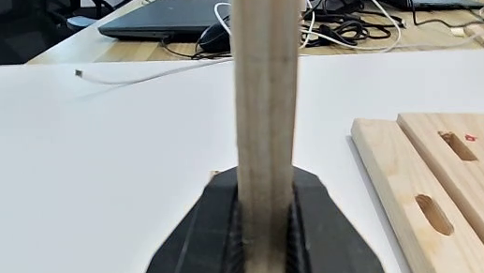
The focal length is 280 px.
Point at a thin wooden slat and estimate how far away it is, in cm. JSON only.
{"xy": [264, 17], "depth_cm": 5.5}
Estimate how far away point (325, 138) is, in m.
0.247
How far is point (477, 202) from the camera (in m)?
0.157
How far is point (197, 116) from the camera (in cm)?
27.9
